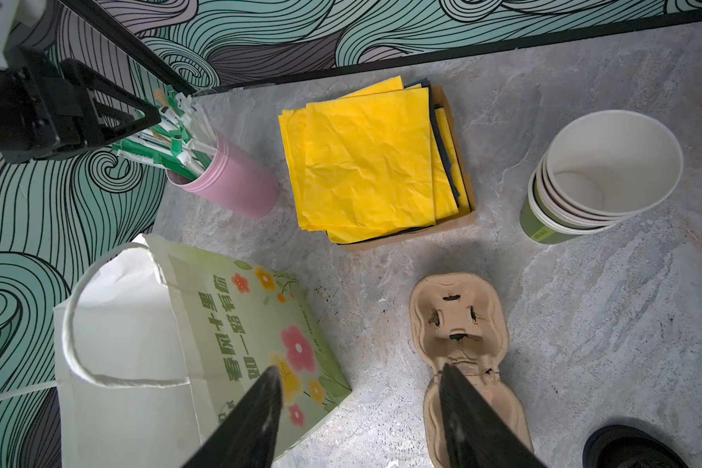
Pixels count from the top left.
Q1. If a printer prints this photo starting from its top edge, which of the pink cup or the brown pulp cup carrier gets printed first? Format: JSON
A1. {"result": "the pink cup"}

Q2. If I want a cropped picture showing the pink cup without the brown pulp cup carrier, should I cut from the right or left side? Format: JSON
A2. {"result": "right"}

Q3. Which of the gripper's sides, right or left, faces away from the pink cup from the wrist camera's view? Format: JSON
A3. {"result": "right"}

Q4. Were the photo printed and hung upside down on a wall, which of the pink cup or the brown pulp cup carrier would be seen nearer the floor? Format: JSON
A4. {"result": "the pink cup"}

